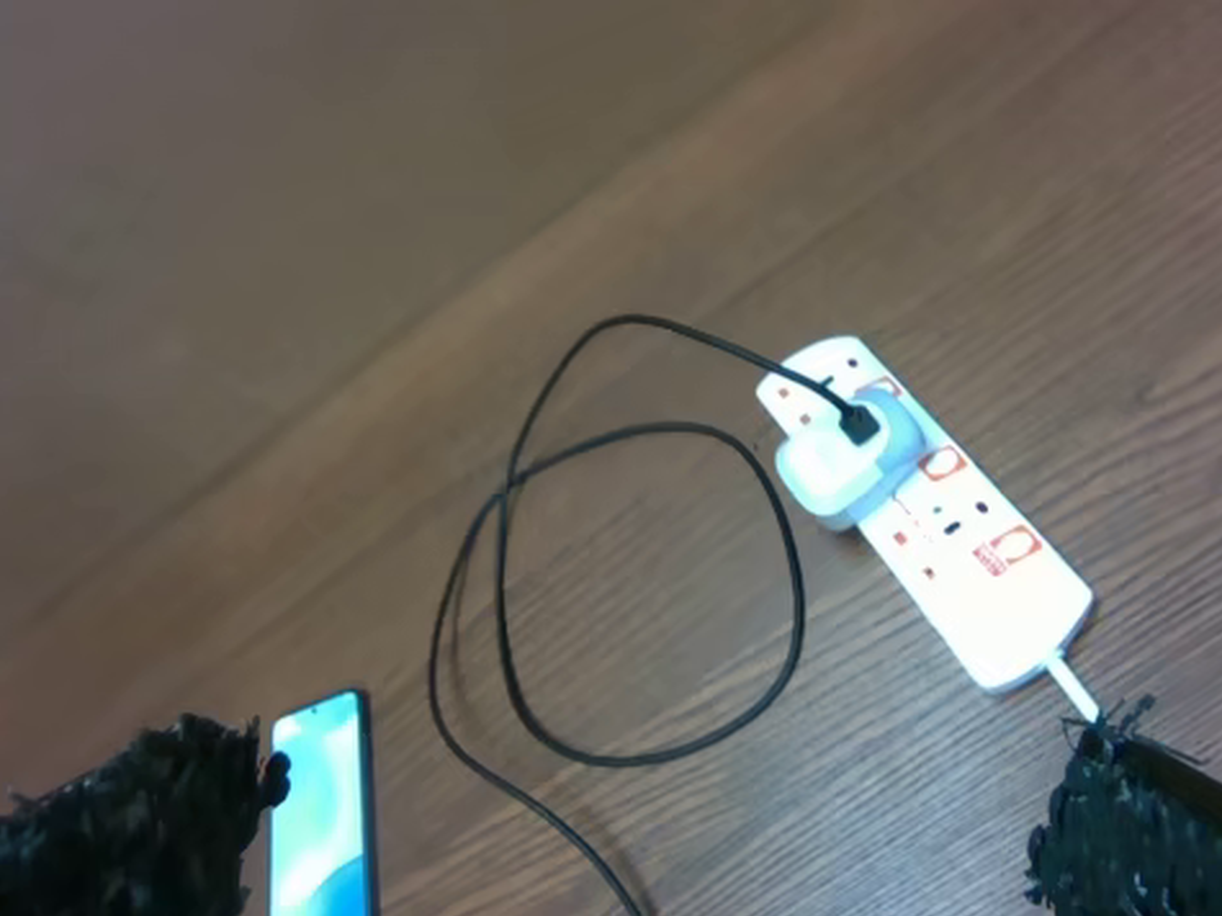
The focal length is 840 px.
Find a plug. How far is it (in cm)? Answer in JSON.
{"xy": [845, 464], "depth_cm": 40.0}
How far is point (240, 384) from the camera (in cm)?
64.0
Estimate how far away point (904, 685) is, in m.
0.404
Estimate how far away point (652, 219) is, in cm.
60.3
